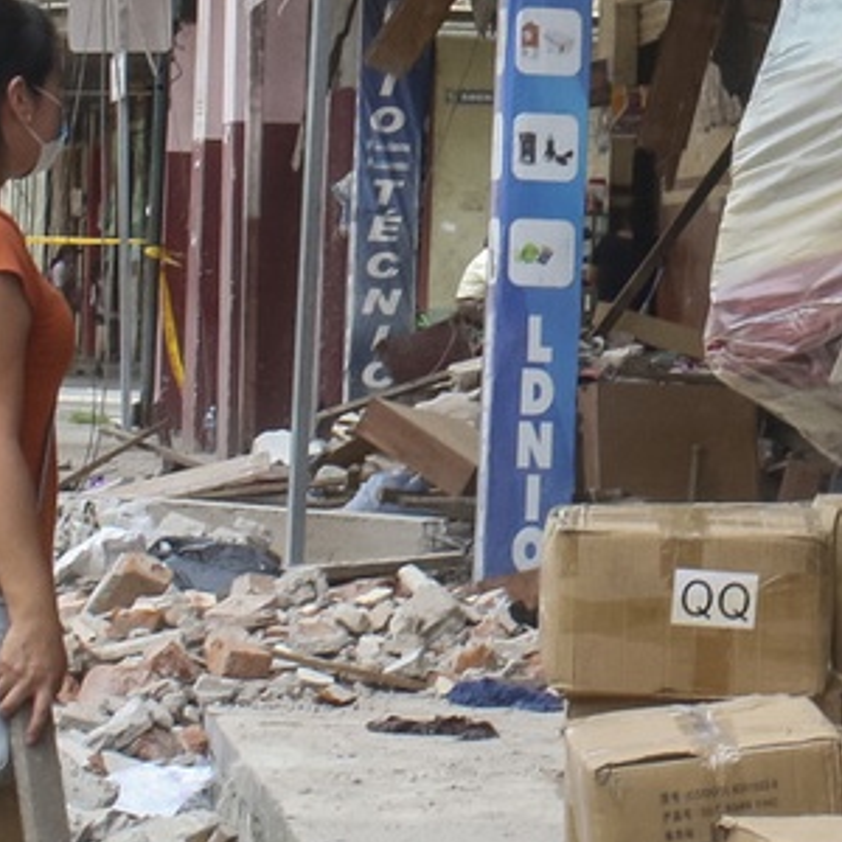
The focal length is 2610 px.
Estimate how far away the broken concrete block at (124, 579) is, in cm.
902.3
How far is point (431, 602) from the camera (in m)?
8.066
